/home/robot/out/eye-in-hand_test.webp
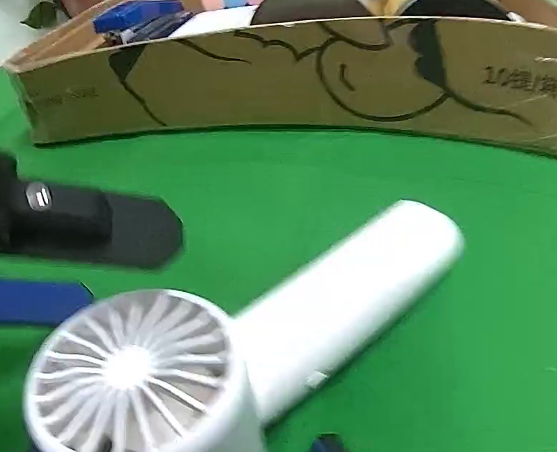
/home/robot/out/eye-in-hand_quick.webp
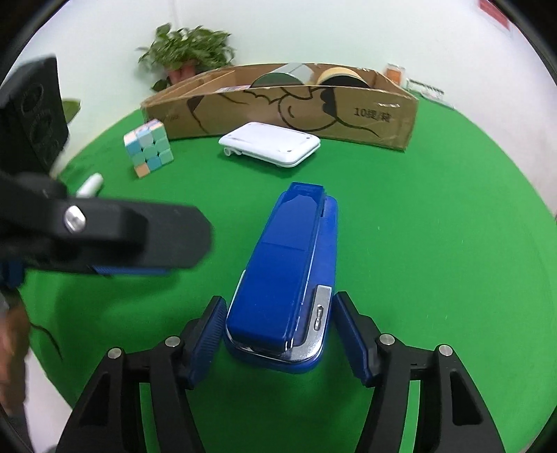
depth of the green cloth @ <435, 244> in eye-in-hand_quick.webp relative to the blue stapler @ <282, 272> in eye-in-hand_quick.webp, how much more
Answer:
~37 millimeters
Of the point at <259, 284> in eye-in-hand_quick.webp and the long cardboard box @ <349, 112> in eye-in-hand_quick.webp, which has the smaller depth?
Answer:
The point at <259, 284> in eye-in-hand_quick.webp
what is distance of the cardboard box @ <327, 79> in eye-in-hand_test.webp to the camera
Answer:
~253 millimeters
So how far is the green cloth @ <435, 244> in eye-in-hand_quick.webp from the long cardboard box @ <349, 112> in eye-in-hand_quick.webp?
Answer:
~195 millimeters
